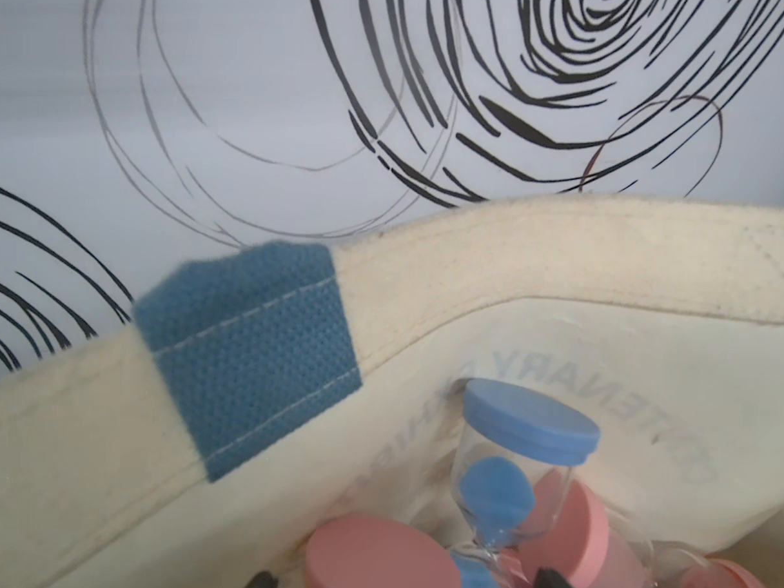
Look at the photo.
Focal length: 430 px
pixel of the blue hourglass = [494, 501]
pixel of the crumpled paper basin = No crumpled paper basin in this image
